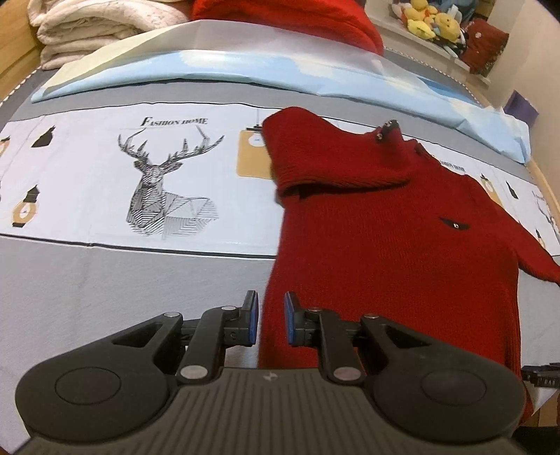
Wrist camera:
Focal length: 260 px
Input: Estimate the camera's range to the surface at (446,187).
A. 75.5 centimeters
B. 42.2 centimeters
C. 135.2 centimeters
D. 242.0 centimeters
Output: B.
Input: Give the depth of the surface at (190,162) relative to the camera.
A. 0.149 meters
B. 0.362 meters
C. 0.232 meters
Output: B.
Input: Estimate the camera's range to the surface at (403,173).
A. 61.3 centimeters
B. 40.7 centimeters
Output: B.
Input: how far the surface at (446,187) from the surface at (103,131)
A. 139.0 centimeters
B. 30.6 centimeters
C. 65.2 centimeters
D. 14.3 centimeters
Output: C.
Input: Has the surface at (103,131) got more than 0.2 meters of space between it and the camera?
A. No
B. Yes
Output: B.
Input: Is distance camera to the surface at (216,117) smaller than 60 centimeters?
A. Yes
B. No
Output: A.
